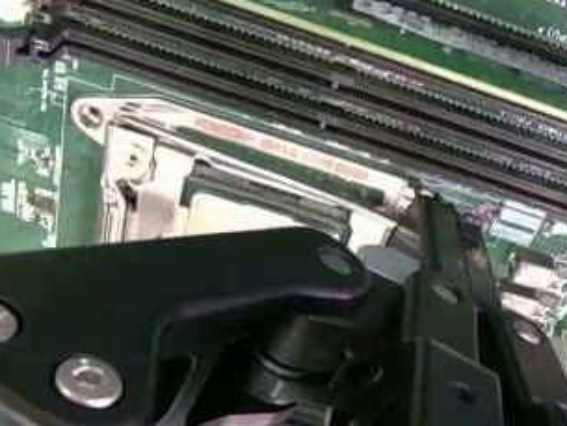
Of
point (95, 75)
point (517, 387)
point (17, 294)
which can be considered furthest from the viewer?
point (95, 75)

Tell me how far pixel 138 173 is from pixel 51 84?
28mm

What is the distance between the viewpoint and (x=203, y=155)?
0.182 meters

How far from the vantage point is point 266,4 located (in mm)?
133

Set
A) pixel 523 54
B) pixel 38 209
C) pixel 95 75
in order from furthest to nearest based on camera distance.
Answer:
pixel 38 209, pixel 95 75, pixel 523 54

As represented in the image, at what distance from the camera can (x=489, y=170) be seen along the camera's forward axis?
17.1 cm

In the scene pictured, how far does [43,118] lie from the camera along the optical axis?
0.190 metres

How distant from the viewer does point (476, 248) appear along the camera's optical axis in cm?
14.7

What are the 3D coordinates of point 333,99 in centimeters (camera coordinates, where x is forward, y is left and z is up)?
(17.1, -1.2, 2.6)

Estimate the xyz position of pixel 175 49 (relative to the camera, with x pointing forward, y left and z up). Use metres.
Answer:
(0.175, 0.024, 0.036)

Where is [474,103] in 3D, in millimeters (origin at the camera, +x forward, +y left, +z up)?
(168, -44, 25)

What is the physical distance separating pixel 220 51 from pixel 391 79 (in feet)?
0.126

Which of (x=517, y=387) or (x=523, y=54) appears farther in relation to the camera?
(x=523, y=54)

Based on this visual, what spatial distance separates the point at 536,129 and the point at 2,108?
0.421 feet

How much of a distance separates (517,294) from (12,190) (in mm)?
135

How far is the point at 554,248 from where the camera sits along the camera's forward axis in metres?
0.183

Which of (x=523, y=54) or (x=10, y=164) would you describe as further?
(x=10, y=164)

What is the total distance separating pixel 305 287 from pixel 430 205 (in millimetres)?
61

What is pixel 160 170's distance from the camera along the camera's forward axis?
0.184m

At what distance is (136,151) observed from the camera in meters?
0.183

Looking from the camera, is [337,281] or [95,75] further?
[95,75]

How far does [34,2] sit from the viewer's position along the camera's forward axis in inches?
6.29

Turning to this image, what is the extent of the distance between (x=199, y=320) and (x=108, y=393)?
0.020 metres
